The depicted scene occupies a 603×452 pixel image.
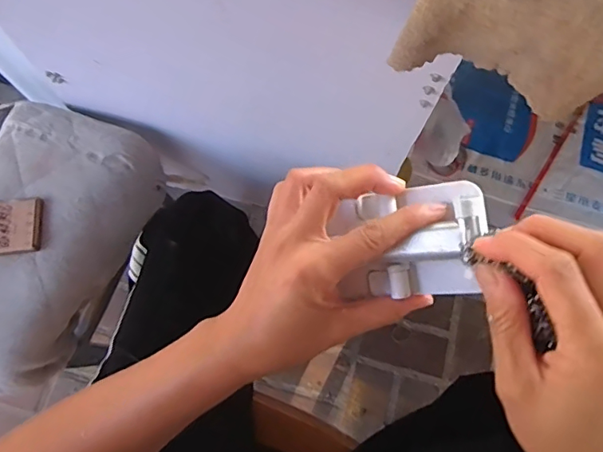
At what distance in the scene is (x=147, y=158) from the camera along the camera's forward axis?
76.9 centimetres

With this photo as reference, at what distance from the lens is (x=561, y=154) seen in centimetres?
105.3

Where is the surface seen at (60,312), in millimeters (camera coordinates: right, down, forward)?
(-334, 117, 719)

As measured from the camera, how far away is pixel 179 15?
0.743m

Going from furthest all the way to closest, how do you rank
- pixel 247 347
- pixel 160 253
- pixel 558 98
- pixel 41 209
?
pixel 41 209, pixel 160 253, pixel 558 98, pixel 247 347

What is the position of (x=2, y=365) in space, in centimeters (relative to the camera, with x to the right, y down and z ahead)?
(-38.7, 17.8, 67.9)

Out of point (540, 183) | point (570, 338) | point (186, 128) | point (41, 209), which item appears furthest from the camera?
point (540, 183)

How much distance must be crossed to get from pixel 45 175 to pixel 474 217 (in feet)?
2.107

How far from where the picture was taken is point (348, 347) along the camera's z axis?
1.088m

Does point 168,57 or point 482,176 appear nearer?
point 168,57

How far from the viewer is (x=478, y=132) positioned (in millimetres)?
1095

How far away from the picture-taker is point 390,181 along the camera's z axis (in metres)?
0.298

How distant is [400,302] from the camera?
12.30 inches

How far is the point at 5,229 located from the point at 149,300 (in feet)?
0.753

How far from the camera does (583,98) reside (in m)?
0.360

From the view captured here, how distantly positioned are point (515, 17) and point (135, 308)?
525mm

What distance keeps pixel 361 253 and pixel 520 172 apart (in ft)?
2.900

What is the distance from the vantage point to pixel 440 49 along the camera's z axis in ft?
1.221

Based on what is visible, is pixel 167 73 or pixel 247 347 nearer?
pixel 247 347

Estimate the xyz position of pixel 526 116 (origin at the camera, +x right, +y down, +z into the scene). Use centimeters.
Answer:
(49.0, -24.0, 106.9)

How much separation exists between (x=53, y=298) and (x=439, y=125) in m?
0.774

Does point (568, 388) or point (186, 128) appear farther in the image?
point (186, 128)

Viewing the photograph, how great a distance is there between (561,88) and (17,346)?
27.43 inches
